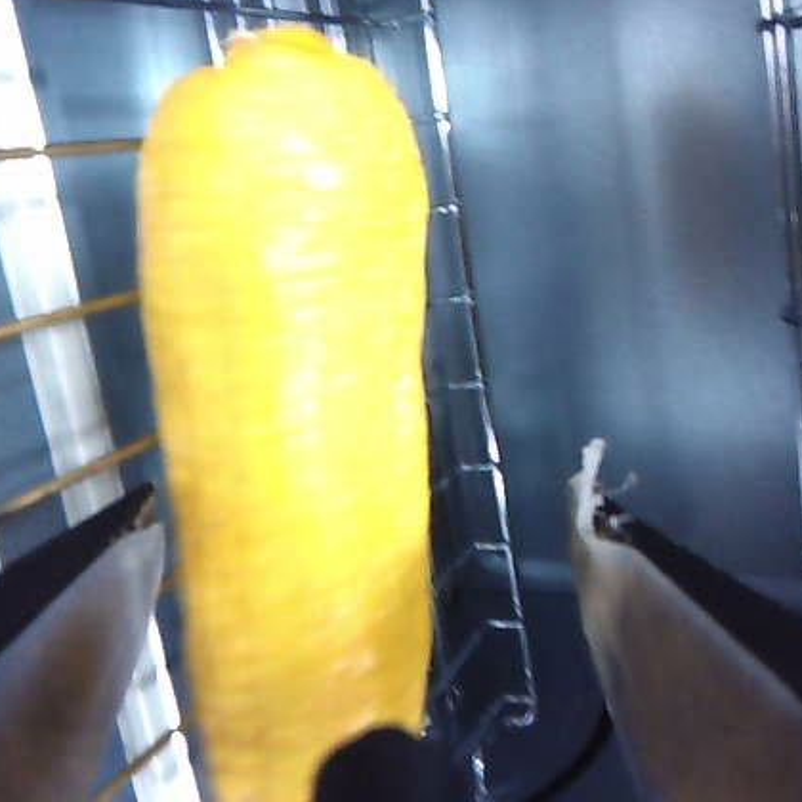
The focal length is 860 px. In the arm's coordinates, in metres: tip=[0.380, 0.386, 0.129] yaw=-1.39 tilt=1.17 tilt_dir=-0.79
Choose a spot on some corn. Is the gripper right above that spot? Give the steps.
Corn: at (291, 422)
Spot straight below the gripper: (371, 507)
Error right in the image ≈ -0.014 m
Error up in the image ≈ 0.012 m
Image right, in the arm's axes = (cos(yaw), sin(yaw)) = (cos(-1.39), sin(-1.39)) = (0.180, -0.984)
Image up, in the arm's axes = (-sin(yaw), cos(yaw)) = (0.984, 0.180)
Move = error right × image right + error up × image up = -0.014 × (0.180, -0.984) + 0.012 × (0.984, 0.180) = (0.009, 0.016) m
Goal = tip + move = (0.380, 0.386) + (0.009, 0.016) = (0.389, 0.402) m
Length of the move = √(0.009² + 0.016²) = 0.018 m
Lined up (within 0.02 m)? 0.018 < 0.02, so yes
